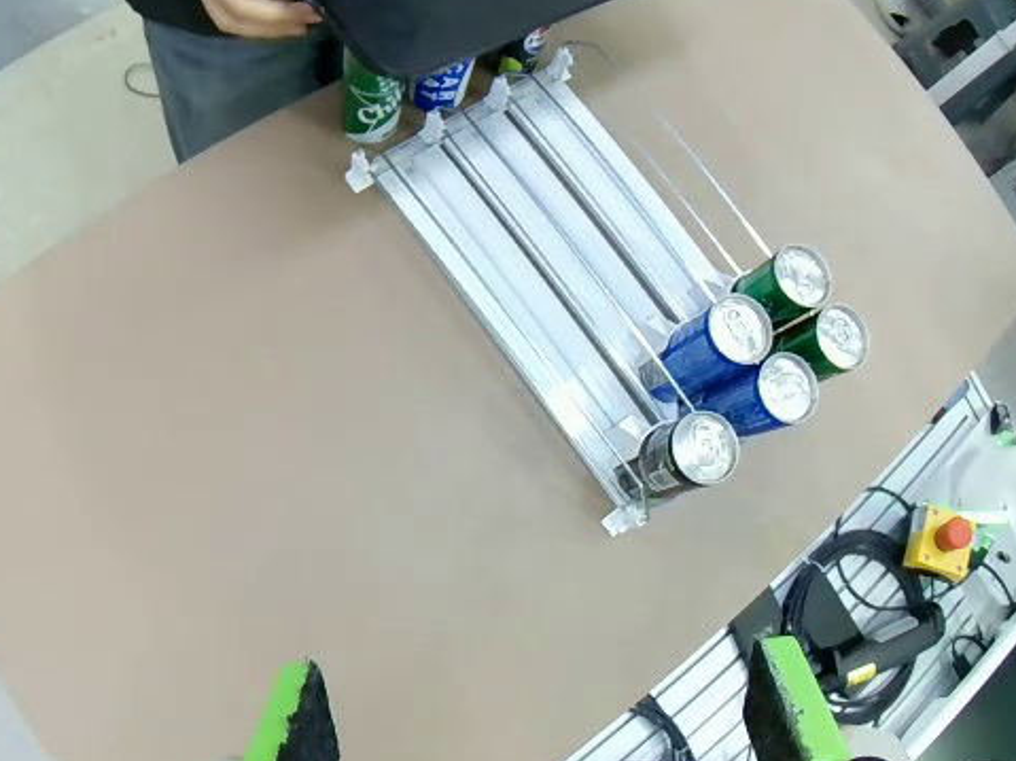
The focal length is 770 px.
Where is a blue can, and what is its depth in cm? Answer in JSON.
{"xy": [775, 395], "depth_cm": 51.4}
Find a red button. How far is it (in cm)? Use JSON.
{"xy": [955, 533], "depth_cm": 75.7}
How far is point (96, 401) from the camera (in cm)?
55.9
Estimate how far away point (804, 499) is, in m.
0.668
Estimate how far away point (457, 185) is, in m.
0.637
